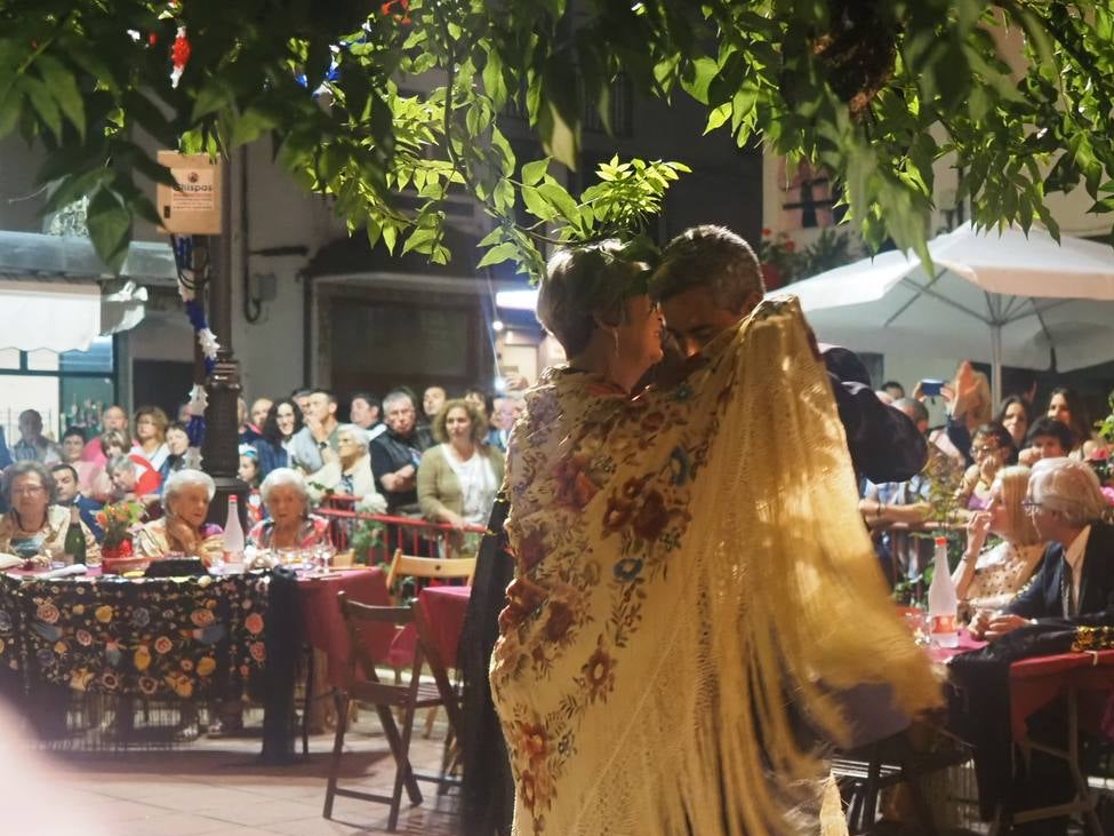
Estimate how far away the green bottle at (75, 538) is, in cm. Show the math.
Opposite edges: (75, 506), (75, 563)
Physical span ≈ 32.8 cm
Apparent span = 563 - 506 = 57 px
Focal length ≈ 1740 px
Distance from the camera = focal length × physical span / apparent span = 1740 × 32.8 / 57 = 1001.3 cm
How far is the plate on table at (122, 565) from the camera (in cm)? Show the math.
Opposite edges: (101, 566), (148, 564)
Physical span ≈ 26.5 cm
Apparent span = √((148 - 101)² + (566 - 564)²) = 47 px
Distance from the camera = focal length × physical span / apparent span = 1740 × 26.5 / 47 = 981.1 cm
